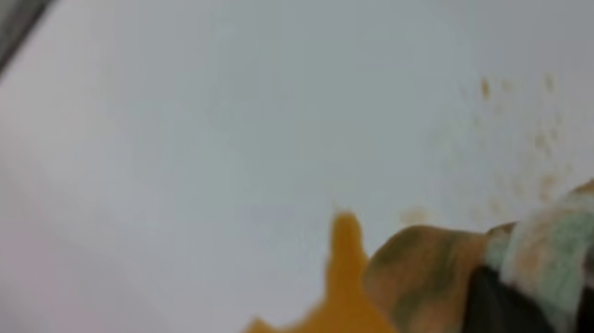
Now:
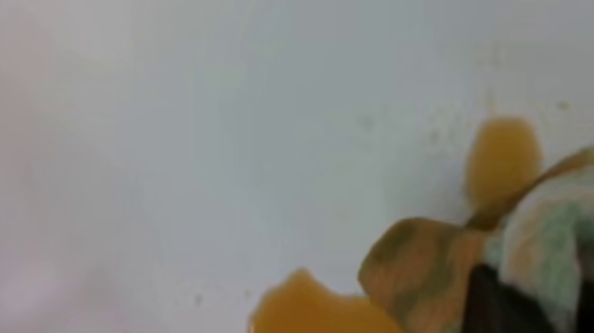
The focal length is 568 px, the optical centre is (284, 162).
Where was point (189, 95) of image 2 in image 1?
[158, 232]
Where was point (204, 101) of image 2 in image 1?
[168, 234]
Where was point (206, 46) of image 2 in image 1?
[166, 202]
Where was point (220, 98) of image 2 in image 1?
[177, 231]
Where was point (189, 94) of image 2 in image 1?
[158, 231]
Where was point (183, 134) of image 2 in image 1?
[156, 256]
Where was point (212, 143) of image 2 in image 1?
[174, 259]
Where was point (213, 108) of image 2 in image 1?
[173, 238]
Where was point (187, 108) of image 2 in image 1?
[158, 239]
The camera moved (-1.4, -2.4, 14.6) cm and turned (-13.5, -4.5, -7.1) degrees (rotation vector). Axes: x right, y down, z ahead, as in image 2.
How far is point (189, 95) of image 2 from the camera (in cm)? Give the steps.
Same point in image 1: (158, 232)
Lens distortion: small
Without the rotation = (158, 232) rotated by (13.5, 4.5, 7.1) degrees = (205, 85)
Parallax in x = 205 - 189 = 16 px
Pixels from centre = 205 - 284 = -79 px
Depth = (focal length · move right - pixels from centre · move ahead) / parallax = (568 · (-1.4) - (-79) · 14.6) / 16 = (-795.2 - (-1153.4)) / 16 = 358.2 / 16 = 22.4 cm
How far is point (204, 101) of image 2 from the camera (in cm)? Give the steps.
Same point in image 1: (168, 234)
Lens distortion: small
Without the rotation = (168, 234) rotated by (13.5, 4.5, 7.1) degrees = (214, 88)
Parallax in y = 88 - 101 = -13 px
Pixels from centre = 88 - 162 = -74 px
Depth = (focal length · move down - pixels from centre · move ahead) / parallax = (568 · (-2.4) - (-74) · 14.6) / (-13) = (-1363.2 - (-1080.4)) / (-13) = -282.8 / (-13) = 21.8 cm
